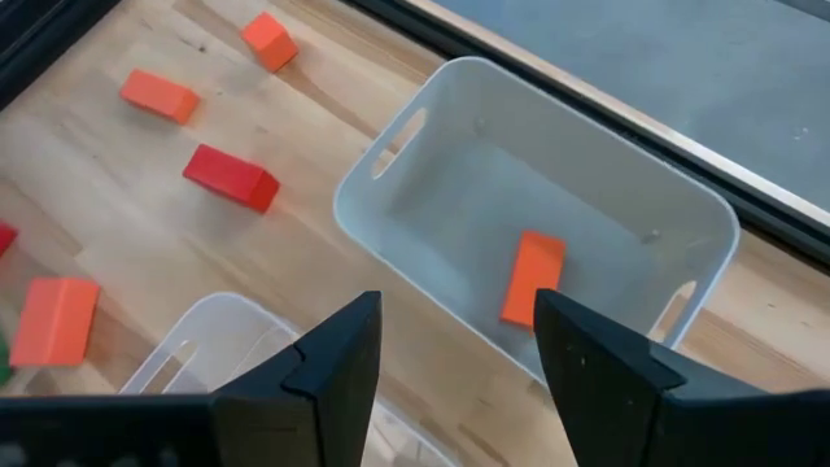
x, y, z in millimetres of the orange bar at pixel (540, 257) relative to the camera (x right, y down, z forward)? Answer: (76, 15, 274)
